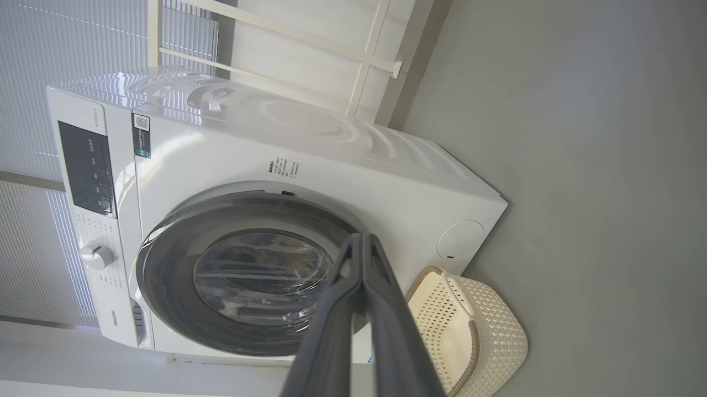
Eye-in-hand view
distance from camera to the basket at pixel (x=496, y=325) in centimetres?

41.2 cm.

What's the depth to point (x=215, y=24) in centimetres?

88.7 cm.

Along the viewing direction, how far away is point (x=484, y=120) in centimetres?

63.5 cm.

